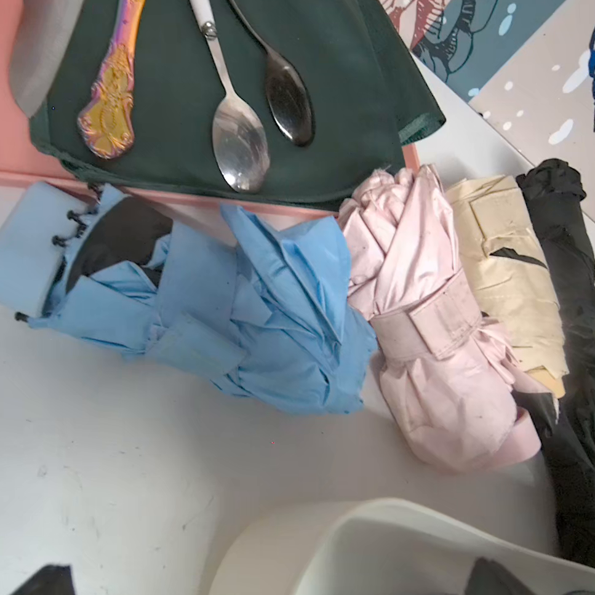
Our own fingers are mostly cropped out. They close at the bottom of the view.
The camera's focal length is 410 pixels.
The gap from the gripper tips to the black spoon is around 27 centimeters.
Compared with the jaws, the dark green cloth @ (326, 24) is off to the right.
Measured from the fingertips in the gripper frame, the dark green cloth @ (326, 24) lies 4 centimeters right, 15 centimeters up and 30 centimeters forward.
